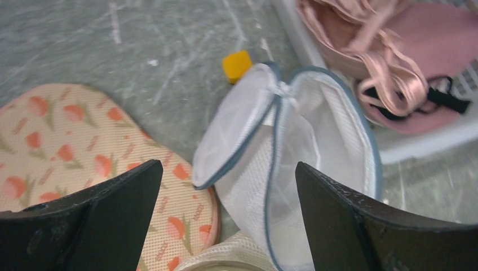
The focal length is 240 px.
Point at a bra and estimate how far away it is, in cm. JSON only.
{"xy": [439, 39], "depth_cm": 30.7}
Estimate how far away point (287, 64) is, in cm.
38.7
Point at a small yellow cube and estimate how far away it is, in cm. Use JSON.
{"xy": [237, 65], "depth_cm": 35.9}
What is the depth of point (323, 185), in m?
0.10
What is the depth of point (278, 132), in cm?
19.9
